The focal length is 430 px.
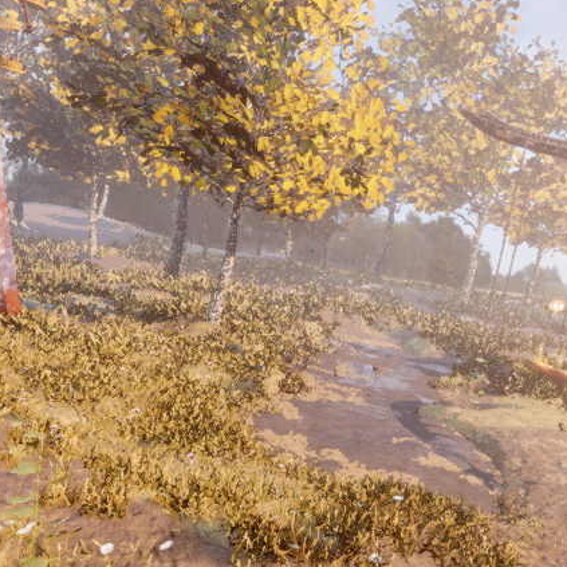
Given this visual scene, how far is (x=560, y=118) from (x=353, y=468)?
58.6 metres

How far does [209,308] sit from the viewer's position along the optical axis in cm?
2162

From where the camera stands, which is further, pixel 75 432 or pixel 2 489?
pixel 75 432

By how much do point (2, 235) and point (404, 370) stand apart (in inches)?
829

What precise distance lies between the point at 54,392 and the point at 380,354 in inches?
866

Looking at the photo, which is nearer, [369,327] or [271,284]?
[369,327]

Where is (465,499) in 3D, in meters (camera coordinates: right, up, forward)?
(4.51, -5.38, 10.25)

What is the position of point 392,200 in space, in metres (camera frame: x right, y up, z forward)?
(16.44, 12.27, 65.91)

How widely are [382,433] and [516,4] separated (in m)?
61.6

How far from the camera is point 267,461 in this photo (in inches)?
404

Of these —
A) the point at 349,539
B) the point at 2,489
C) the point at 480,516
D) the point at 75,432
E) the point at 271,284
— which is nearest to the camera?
the point at 349,539

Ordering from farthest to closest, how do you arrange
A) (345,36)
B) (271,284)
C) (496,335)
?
1. (271,284)
2. (496,335)
3. (345,36)

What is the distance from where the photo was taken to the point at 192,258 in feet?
218

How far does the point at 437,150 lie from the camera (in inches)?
2104

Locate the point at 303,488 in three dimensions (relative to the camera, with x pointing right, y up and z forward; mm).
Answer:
(413, -4256, 8560)

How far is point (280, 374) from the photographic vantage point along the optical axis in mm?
17892

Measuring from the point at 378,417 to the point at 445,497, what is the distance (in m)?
5.41

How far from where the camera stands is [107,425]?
10.4m

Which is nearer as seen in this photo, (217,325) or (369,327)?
(217,325)

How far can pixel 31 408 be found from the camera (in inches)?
433

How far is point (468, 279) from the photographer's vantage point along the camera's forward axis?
60.6 metres

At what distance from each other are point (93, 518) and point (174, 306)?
17.2 metres

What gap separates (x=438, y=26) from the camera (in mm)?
53408
